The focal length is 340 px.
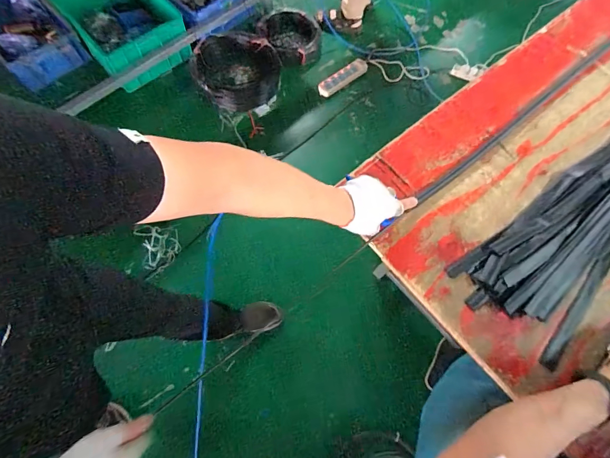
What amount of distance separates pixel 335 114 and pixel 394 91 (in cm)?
35.5

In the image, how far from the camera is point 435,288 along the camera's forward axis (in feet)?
2.101

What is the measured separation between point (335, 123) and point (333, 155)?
0.660 ft

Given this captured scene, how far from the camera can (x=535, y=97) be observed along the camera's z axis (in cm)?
80.0

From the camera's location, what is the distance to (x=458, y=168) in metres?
0.728

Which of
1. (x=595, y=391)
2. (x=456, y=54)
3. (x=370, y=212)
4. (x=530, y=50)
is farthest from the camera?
(x=456, y=54)

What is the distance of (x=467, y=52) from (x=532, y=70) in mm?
1271

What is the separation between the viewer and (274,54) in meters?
1.688

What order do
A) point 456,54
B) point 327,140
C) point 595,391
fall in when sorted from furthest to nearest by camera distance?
1. point 456,54
2. point 327,140
3. point 595,391

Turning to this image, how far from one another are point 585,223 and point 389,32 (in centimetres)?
169.3

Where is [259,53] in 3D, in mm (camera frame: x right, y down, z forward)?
(-228, -878, 1699)

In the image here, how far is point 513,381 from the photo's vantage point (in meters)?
0.580

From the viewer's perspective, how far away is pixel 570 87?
817 mm

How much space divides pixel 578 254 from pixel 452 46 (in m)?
1.615

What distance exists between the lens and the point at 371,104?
1.704 metres

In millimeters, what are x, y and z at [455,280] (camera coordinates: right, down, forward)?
(285, 99, 645)

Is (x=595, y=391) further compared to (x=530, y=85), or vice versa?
(x=530, y=85)

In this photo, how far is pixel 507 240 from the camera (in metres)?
0.659

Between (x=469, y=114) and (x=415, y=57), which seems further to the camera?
(x=415, y=57)

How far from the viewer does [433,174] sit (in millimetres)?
725

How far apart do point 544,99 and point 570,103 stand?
6.2 centimetres

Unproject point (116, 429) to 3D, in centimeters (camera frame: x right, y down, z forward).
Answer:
(-29.1, 31.1, 52.7)

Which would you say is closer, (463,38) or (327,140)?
(327,140)
